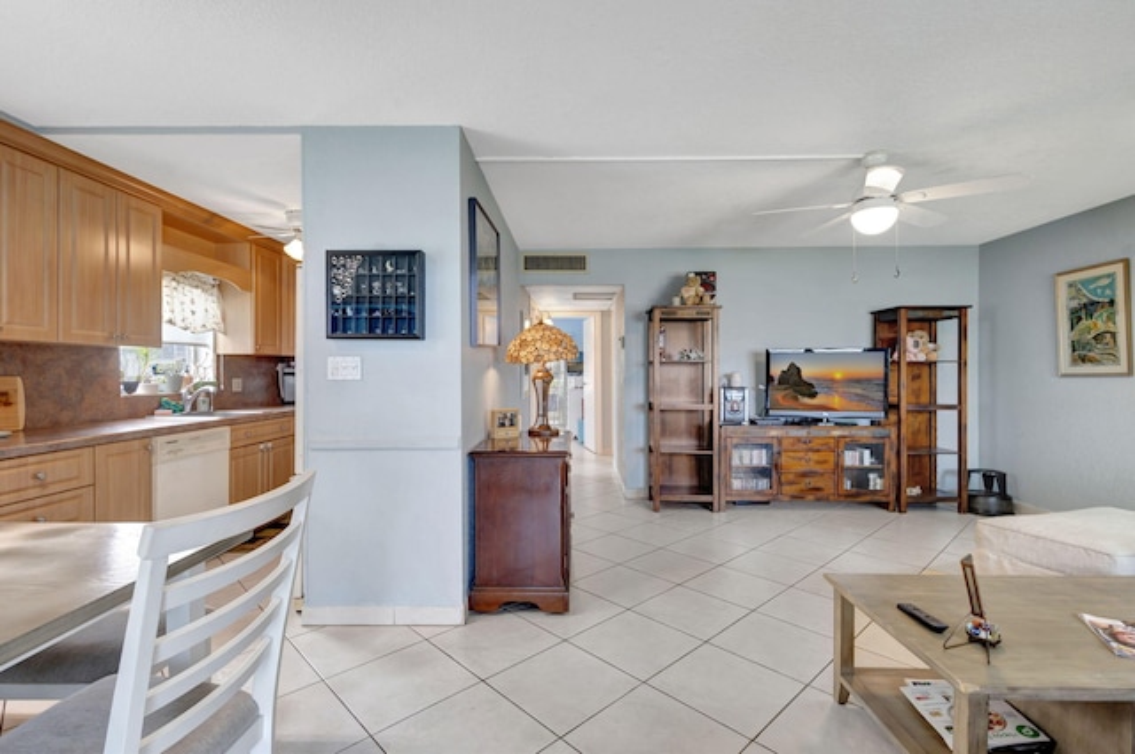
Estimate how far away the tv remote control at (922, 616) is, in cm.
145.7
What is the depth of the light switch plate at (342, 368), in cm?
234.6
